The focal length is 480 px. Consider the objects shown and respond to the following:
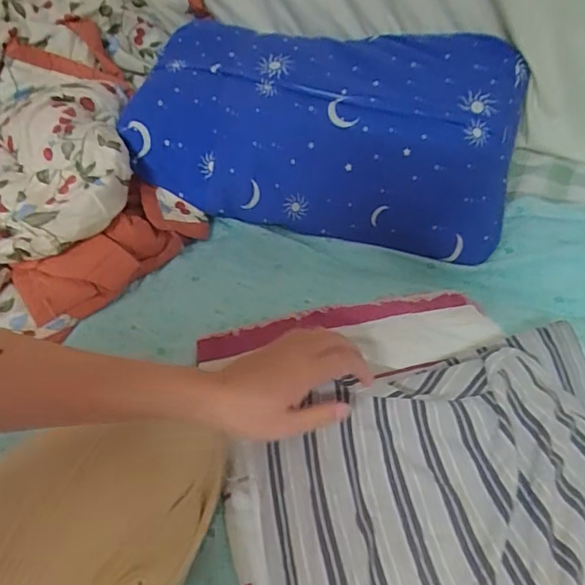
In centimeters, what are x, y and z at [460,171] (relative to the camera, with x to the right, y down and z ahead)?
(22.9, -16.6, 66.4)

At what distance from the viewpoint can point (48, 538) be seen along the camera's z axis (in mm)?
369

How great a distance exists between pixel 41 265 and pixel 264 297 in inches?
11.36

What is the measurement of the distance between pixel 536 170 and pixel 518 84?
0.156 metres

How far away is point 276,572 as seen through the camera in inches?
14.76

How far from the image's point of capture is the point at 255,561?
0.426m

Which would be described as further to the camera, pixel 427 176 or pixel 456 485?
pixel 427 176

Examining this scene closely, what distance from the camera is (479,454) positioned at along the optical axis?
1.403 ft

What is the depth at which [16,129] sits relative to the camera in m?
0.712

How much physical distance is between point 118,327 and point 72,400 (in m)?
0.274

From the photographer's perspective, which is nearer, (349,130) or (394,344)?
(394,344)

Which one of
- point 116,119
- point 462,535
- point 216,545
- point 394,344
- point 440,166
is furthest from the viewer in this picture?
point 116,119

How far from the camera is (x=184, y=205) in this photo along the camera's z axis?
744mm

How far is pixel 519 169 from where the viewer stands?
31.71 inches

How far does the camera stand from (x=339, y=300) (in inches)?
24.55

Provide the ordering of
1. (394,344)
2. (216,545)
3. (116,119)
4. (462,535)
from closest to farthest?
(462,535), (216,545), (394,344), (116,119)

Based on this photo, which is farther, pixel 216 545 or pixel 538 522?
pixel 216 545

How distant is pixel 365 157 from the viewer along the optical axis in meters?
0.677

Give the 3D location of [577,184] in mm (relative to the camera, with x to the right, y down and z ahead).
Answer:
(457, -173, 777)

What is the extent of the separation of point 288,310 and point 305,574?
31.1cm

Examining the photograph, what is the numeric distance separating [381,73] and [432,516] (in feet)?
1.954

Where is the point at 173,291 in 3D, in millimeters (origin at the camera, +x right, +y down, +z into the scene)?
(-158, -1, 646)

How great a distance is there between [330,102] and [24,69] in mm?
532
